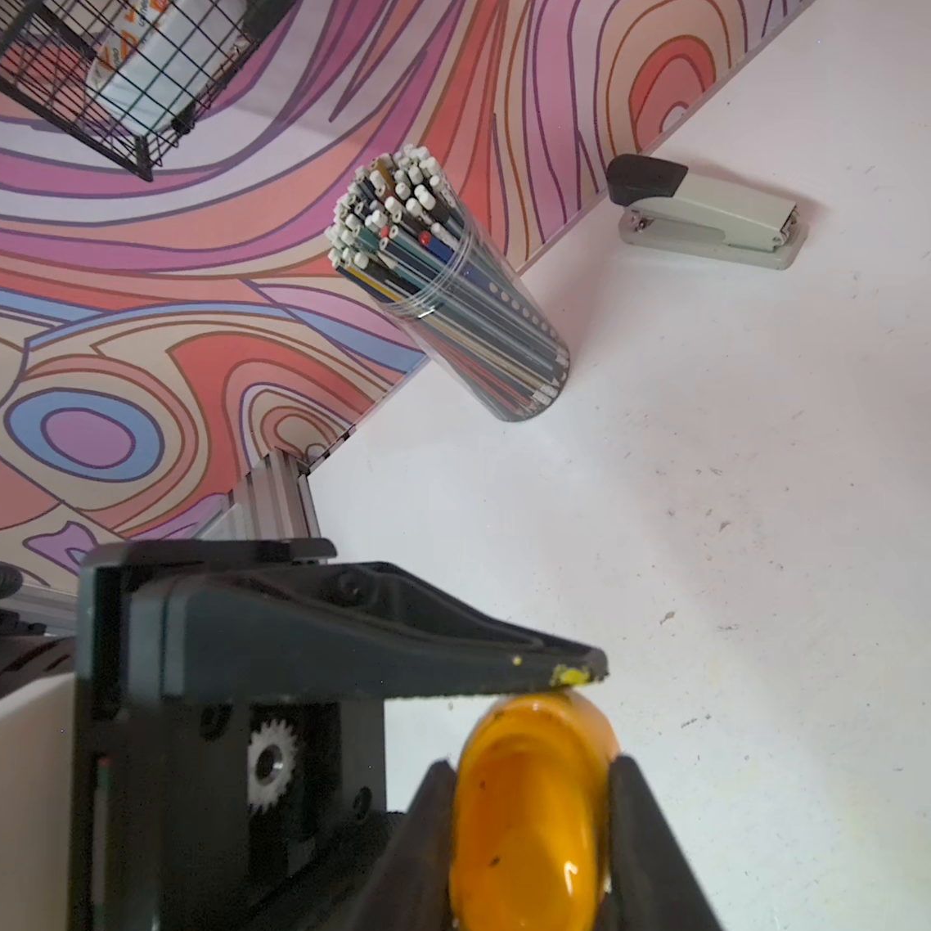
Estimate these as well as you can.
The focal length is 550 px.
Q1. If the photo were flipped upside down, which of the grey stapler or the orange paint jar would end up nearer the bottom edge?
[A] the orange paint jar
[B] the grey stapler
A1. [B]

Q2. Tracing a straight line with your finger from the orange paint jar toward the grey stapler, do you move left or right?
[A] right
[B] left
A2. [A]

Q3. Would a hand coming straight in from the left edge of the frame pass the grey stapler's horizontal position before reaching the orange paint jar's?
[A] no
[B] yes
A3. [A]

